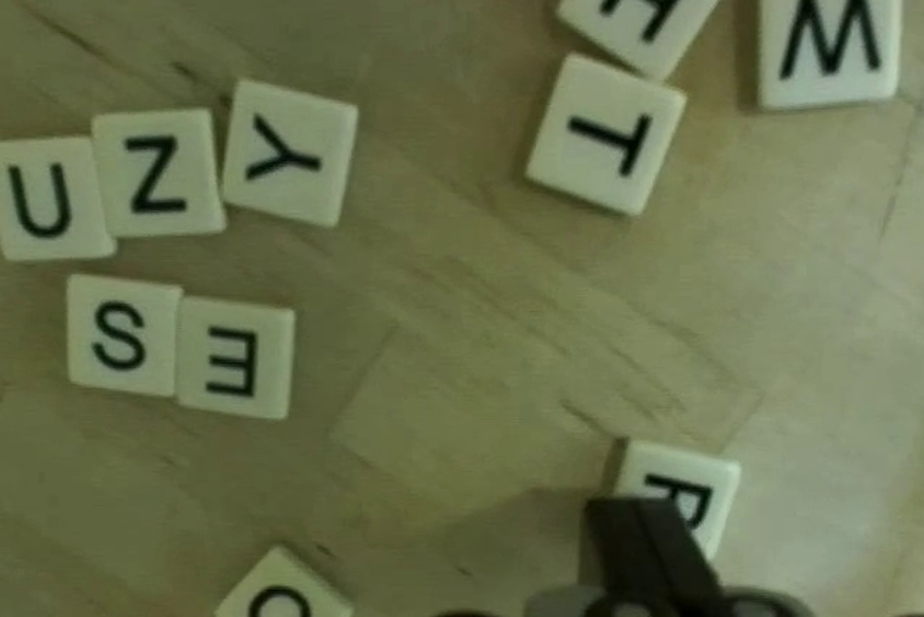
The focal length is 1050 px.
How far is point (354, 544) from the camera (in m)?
0.19
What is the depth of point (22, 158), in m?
0.17
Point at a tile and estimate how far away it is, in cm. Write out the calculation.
Position in the image: (615, 112)
Edge pixels: (546, 114), (664, 156)
Size in pixels = sqrt((664 - 546)^2 + (156 - 114)^2) = 125 px
True size ≈ 1.8 cm
Depth = focal length * true size / size in pixels = 1050 * 1.8 / 125 = 15.1 cm
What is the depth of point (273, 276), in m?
0.17
